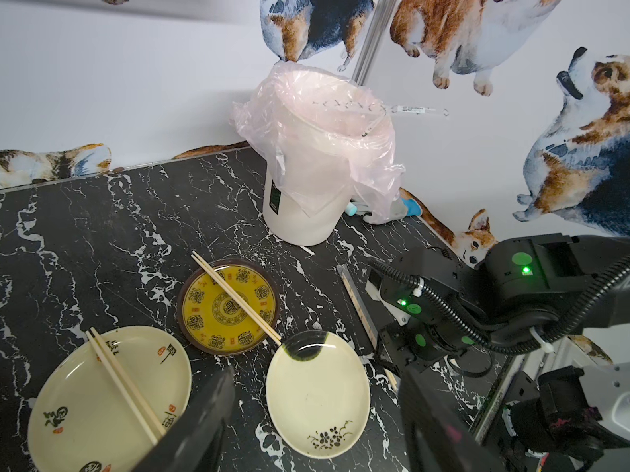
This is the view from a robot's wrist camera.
Input: What's the spacing between the jaw tips and the yellow plate at (216, 315)? Roughly is fine. Tell me briefly.
Output: The straight-line distance between the gripper tips and the yellow plate at (216, 315) is 0.34 m.
Input: What's the spacing between the jaw tips and the cream plate at (92, 406)? Roughly is fine. Tell me briefly.
Output: The straight-line distance between the gripper tips and the cream plate at (92, 406) is 0.35 m.
